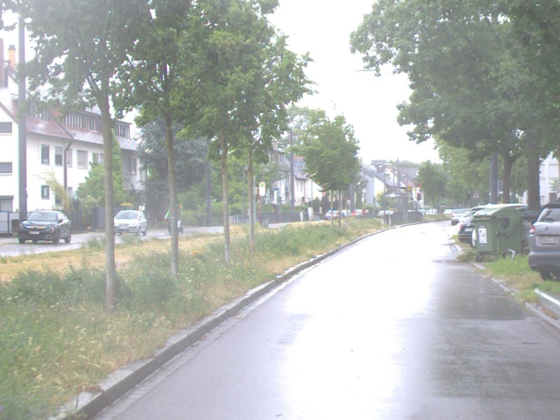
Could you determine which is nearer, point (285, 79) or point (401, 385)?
point (401, 385)

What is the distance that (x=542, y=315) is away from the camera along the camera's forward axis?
2317 centimetres

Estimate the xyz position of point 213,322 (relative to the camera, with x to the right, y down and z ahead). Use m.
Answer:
(-0.78, 1.30, 19.75)

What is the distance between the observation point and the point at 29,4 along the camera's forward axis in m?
18.2

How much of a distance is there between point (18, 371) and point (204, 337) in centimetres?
730

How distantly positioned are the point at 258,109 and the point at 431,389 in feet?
64.9

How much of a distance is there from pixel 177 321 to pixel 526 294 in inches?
424

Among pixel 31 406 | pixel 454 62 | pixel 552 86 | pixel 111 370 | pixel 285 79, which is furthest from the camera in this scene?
pixel 454 62

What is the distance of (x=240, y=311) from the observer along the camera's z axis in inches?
871

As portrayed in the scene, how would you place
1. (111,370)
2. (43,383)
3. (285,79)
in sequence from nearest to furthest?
(43,383), (111,370), (285,79)

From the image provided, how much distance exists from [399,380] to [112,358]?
8.25 feet

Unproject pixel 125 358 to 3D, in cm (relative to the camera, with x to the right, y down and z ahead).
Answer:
(-134, 129, 1471)

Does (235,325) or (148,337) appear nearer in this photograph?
(148,337)

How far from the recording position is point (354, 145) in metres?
74.4

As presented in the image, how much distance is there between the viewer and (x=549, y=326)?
21.2 meters

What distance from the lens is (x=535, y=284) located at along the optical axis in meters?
30.7

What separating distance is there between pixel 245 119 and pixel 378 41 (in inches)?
591

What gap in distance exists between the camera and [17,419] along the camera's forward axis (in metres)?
9.88

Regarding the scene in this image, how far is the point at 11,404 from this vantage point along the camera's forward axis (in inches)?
380

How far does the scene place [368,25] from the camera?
47776 mm

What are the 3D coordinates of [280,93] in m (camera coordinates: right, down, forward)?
(0.02, -2.30, 33.59)

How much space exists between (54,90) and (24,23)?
0.88 metres

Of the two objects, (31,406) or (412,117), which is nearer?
(31,406)
